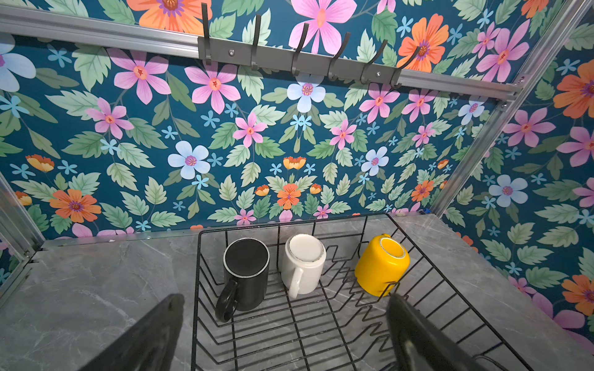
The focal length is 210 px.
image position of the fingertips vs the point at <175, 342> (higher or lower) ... Higher.
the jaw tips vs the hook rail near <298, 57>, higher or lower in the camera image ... Lower.
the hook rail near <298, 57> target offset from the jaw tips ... 0.030 m right / 0.116 m up / 0.373 m forward.
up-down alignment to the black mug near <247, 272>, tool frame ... 0.179 m down.
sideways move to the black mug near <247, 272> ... 0.059 m left.
